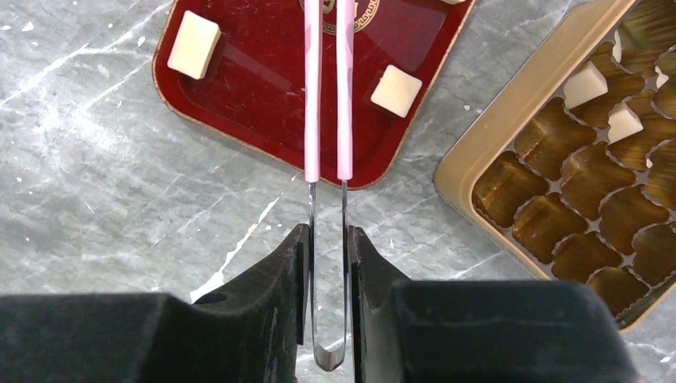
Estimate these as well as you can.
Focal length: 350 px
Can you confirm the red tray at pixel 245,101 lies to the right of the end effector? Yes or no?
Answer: no
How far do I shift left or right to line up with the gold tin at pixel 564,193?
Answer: Looks like 15.8 cm right.
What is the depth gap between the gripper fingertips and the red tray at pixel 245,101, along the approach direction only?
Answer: Something like 12.1 cm.
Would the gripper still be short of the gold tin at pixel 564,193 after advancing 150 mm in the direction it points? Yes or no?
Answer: no
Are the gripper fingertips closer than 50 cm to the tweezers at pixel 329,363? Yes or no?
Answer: yes
